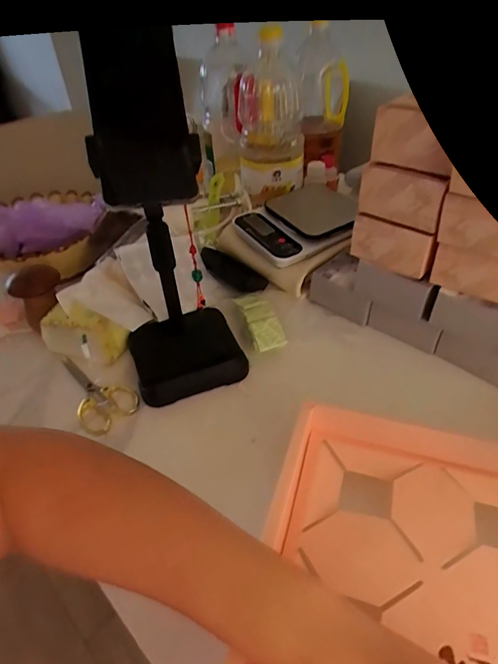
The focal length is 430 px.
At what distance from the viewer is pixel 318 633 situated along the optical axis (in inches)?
8.69

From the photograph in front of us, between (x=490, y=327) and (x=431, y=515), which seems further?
(x=490, y=327)

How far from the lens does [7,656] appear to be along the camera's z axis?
0.975 m

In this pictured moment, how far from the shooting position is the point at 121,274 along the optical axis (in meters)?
0.524

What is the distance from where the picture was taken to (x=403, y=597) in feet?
0.933

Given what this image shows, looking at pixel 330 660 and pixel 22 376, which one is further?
pixel 22 376

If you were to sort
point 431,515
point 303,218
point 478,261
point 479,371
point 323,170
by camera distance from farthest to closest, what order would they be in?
point 303,218, point 323,170, point 479,371, point 478,261, point 431,515

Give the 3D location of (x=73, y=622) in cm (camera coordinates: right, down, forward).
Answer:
(-41.6, 68.7, 100.5)

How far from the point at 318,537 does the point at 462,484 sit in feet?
0.416

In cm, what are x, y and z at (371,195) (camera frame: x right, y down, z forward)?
(12.4, -13.8, 43.0)

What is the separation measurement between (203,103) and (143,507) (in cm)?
63.3

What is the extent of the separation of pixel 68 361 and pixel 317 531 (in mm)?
349

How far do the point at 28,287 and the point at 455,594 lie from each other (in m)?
0.513

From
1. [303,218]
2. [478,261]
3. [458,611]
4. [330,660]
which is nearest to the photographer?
[330,660]

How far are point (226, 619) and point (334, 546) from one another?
4.38 inches

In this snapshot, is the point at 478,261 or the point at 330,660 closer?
the point at 330,660

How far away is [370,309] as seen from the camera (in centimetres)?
51.4

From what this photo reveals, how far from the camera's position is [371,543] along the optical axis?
1.012 feet

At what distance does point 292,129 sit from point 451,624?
62.6cm

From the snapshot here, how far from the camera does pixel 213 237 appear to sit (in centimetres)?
62.8

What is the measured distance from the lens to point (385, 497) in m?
0.338

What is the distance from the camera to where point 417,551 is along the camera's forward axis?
302 mm

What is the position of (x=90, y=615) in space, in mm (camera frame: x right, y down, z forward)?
(-373, 667, 1000)
